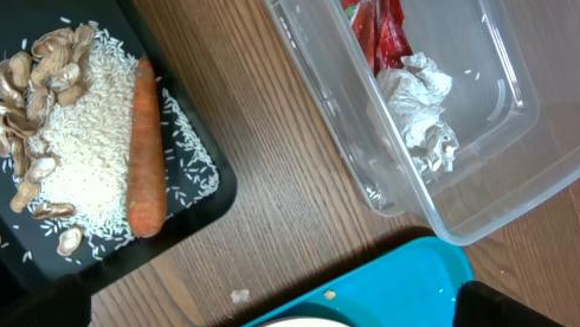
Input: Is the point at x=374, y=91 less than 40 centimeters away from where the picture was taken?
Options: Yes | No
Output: Yes
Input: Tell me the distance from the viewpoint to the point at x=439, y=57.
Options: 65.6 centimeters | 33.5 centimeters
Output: 33.5 centimeters
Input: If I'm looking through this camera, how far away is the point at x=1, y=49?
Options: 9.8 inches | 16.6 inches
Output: 9.8 inches
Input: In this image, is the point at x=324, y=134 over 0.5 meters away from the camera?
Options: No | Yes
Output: No
